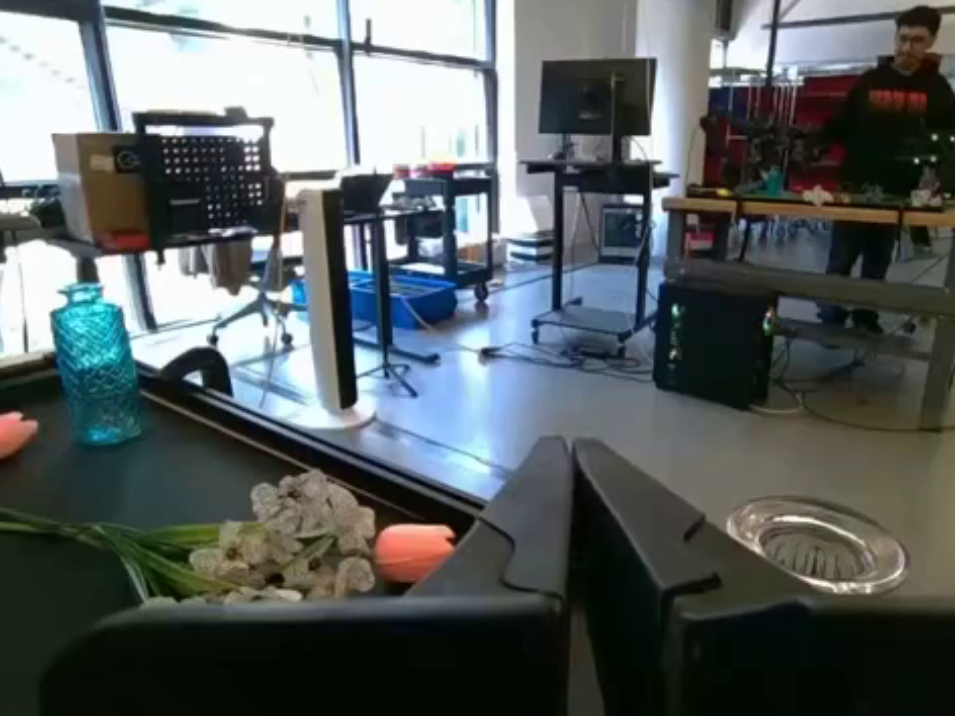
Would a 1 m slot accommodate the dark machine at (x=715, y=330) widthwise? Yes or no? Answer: Yes
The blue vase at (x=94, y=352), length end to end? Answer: Roughly 0.135 m
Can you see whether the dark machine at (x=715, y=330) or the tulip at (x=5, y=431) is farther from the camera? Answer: The dark machine
